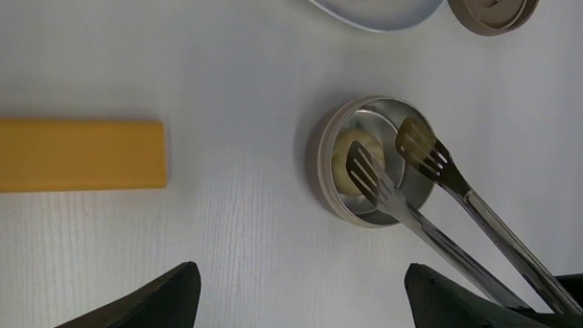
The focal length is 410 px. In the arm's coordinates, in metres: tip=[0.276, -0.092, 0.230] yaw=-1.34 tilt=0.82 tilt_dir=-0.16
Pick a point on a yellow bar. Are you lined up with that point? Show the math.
Yellow bar: pixel (22, 154)
Where the gripper would land if lowered straight down: (211, 213)
Offset right in the picture ≈ -0.129 m
Offset up in the picture ≈ 0.047 m
Picture right, in the arm's axes = (cos(yaw), sin(yaw)) = (cos(-1.34), sin(-1.34)) = (0.229, -0.973)
Picture up, in the arm's axes = (-sin(yaw), cos(yaw)) = (0.973, 0.229)
Move = offset right · picture right + offset up · picture up = -0.129 · (0.229, -0.973) + 0.047 · (0.973, 0.229) = (0.016, 0.136) m
Goal = tip + move = (0.276, -0.092) + (0.016, 0.136) = (0.292, 0.044) m
Distance to move = √(0.016² + 0.136²) = 0.137 m
Lined up (within 0.02 m)? 0.137 ≥ 0.02, so no
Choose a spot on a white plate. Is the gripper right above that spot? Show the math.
White plate: pixel (403, 7)
Where the gripper would land if lowered straight down: (211, 213)
Offset right in the picture ≈ 0.173 m
Offset up in the picture ≈ 0.187 m
Picture right, in the arm's axes = (cos(yaw), sin(yaw)) = (cos(-1.34), sin(-1.34)) = (0.229, -0.973)
Picture up, in the arm's axes = (-sin(yaw), cos(yaw)) = (0.973, 0.229)
Move = offset right · picture right + offset up · picture up = 0.173 · (0.229, -0.973) + 0.187 · (0.973, 0.229) = (0.222, -0.126) m
Goal = tip + move = (0.276, -0.092) + (0.222, -0.126) = (0.498, -0.218) m
Distance to move = √(0.222² + (-0.126)²) = 0.255 m
Lined up (within 0.02 m)? 0.255 ≥ 0.02, so no
